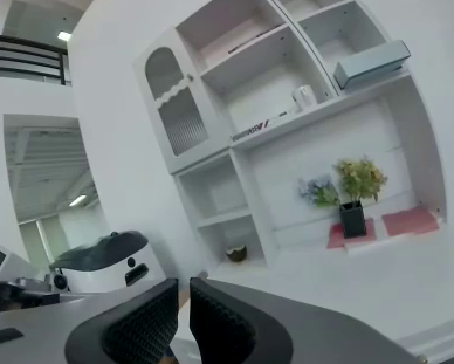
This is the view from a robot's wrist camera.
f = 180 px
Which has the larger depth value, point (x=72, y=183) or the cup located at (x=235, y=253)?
Point (x=72, y=183).

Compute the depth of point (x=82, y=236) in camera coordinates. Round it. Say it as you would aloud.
Four hundred sixty-eight centimetres.

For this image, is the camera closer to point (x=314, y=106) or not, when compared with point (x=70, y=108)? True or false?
True.

